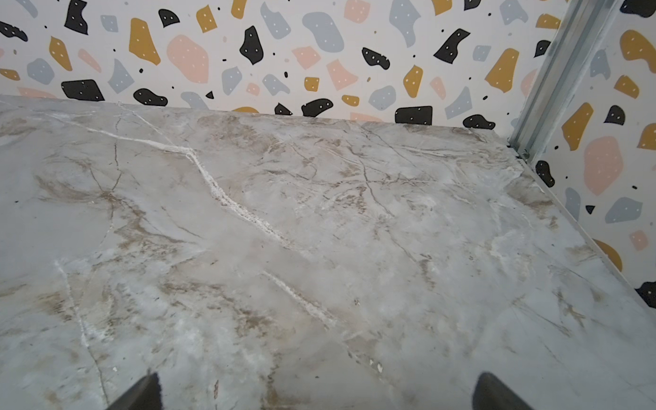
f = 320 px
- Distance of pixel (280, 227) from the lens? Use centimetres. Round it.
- 29 cm.
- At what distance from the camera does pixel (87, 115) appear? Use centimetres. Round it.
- 42 cm.
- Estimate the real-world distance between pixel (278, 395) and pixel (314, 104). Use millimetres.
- 389 mm.
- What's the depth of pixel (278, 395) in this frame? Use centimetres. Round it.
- 18 cm.
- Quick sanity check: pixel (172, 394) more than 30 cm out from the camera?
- No.
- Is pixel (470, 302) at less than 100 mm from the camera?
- No.
